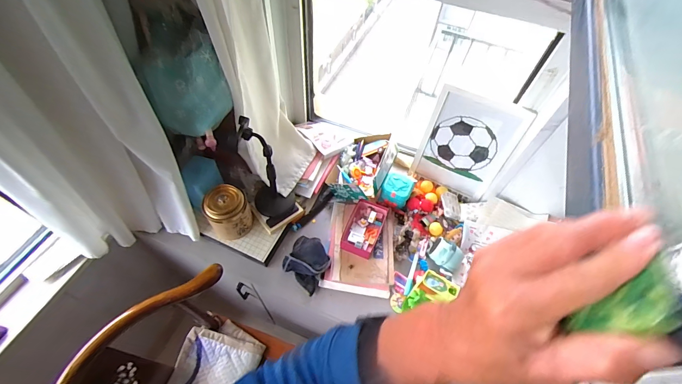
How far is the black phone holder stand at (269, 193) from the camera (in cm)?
80.0
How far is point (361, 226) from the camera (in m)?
0.85
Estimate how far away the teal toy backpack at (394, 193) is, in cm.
92.3
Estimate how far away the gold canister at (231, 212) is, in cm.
81.3
